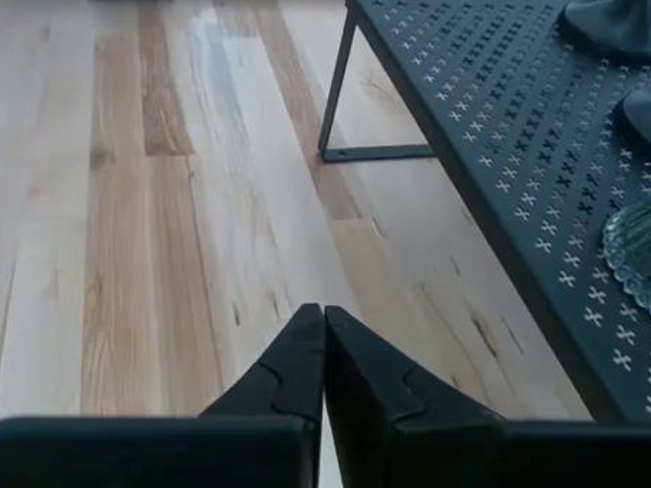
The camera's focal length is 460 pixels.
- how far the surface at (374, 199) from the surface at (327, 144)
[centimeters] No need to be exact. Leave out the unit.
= 7
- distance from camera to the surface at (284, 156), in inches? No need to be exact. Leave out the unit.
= 15
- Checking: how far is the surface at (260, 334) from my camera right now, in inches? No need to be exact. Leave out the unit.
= 11
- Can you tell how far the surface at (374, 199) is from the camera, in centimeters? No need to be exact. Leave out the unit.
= 38
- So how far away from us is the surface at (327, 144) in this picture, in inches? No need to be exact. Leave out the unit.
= 16
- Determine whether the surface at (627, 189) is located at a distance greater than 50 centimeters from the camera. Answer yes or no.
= No
